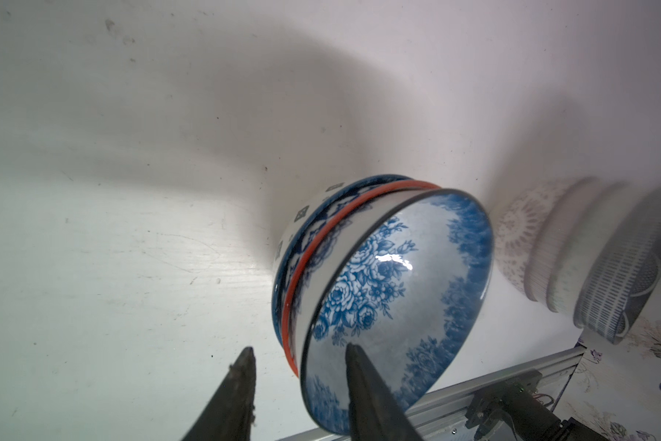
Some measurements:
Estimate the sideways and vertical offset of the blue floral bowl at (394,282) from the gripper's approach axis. right 62 millimeters, down 26 millimeters
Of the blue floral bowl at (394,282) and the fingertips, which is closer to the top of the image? the blue floral bowl at (394,282)
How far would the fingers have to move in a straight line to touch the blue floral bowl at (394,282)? 97 millimeters
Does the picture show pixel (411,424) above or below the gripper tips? below
